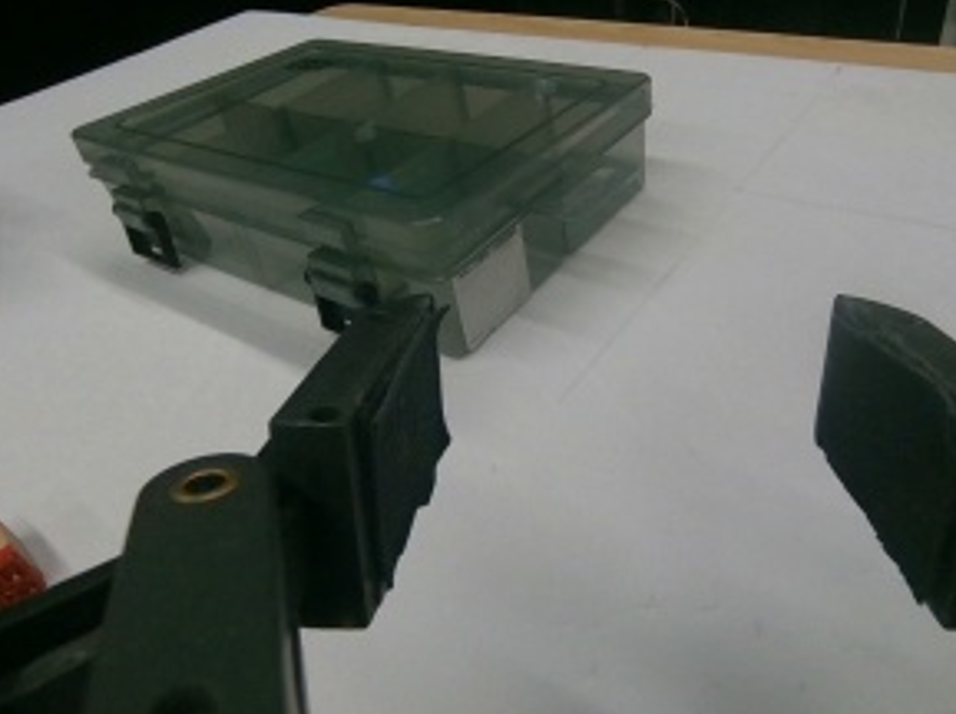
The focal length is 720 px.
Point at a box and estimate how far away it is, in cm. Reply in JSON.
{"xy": [391, 209], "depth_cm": 20.5}
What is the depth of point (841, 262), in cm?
24.9
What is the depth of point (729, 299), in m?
0.240
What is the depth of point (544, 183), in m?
0.234
